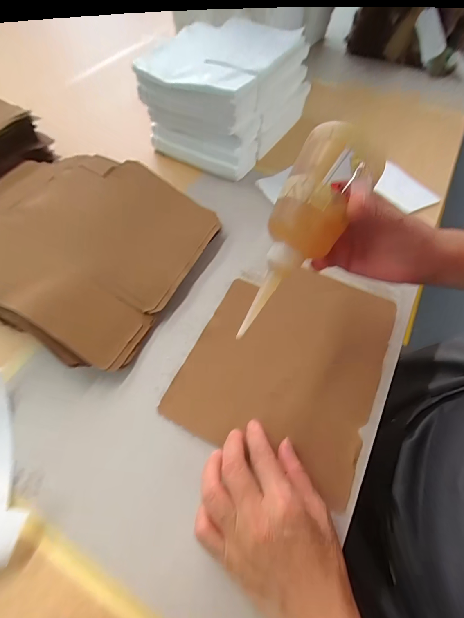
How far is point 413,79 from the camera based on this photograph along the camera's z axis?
0.734 meters

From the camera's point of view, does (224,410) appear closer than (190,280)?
Yes

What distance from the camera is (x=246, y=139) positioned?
0.481 meters

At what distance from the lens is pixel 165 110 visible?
0.497 m

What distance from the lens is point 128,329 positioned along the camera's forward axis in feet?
1.184

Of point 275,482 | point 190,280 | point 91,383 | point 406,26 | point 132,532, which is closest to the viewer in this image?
point 275,482

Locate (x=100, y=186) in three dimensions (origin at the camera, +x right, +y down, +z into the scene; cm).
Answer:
(-17.3, -16.2, 42.7)

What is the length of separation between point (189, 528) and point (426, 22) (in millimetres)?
991

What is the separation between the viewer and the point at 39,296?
33.4cm

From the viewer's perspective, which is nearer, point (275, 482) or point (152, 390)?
point (275, 482)

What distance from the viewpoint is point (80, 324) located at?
0.343m

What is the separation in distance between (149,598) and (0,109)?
66.5cm

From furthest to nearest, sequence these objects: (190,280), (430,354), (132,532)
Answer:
(430,354)
(190,280)
(132,532)

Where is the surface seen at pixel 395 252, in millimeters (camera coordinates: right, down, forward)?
(141, -49, 278)

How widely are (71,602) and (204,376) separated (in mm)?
203

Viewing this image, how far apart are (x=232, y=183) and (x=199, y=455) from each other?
40.5 centimetres

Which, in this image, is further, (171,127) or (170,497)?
(171,127)

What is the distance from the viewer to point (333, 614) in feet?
0.686

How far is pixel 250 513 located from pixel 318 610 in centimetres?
6.8

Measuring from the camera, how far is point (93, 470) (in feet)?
0.979

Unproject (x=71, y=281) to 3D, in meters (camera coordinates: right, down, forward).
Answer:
(-0.177, -0.031, 0.359)

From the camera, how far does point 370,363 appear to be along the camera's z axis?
38.3 cm

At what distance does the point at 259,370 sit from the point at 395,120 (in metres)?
0.739
